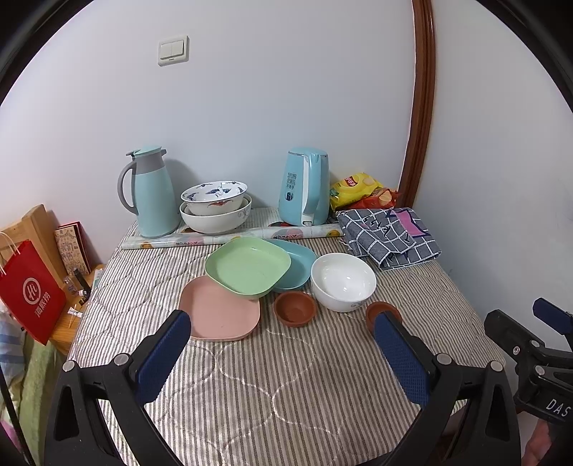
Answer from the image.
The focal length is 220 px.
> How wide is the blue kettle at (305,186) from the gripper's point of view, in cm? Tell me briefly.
Width-wise, the blue kettle at (305,186) comes in at 13.3 cm.
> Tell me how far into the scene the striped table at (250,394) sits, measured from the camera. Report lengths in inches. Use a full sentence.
Seen from the camera, the striped table at (250,394) lies at a depth of 10.3 in.
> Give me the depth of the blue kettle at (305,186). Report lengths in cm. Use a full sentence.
The distance between the lens and the blue kettle at (305,186) is 52.8 cm.
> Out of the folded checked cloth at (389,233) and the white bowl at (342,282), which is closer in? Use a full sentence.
Of the white bowl at (342,282) and the folded checked cloth at (389,233), the one nearer the lens is the white bowl.
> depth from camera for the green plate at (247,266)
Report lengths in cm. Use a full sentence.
The estimated depth of the green plate at (247,266) from the camera is 42.6 cm.
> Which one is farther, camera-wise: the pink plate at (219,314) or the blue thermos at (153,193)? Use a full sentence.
Of the pink plate at (219,314) and the blue thermos at (153,193), the more remote from the camera is the blue thermos.
